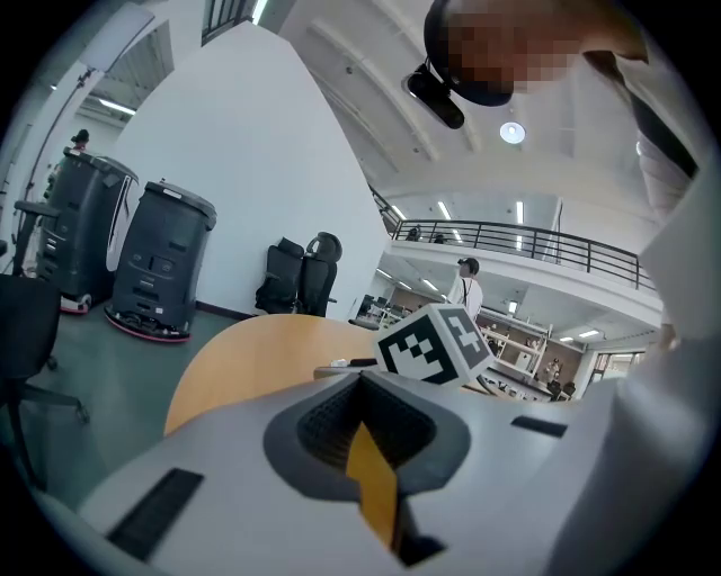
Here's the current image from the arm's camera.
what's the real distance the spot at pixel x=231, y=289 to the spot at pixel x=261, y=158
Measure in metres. 1.45 meters
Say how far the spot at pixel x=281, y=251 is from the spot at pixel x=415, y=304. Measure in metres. 6.76 meters
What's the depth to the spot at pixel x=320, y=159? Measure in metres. 1.83 meters
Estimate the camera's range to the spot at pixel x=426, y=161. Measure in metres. 4.87 meters
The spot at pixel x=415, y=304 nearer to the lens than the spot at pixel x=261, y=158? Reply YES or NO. NO
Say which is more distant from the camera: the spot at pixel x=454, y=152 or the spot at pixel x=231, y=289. the spot at pixel x=454, y=152
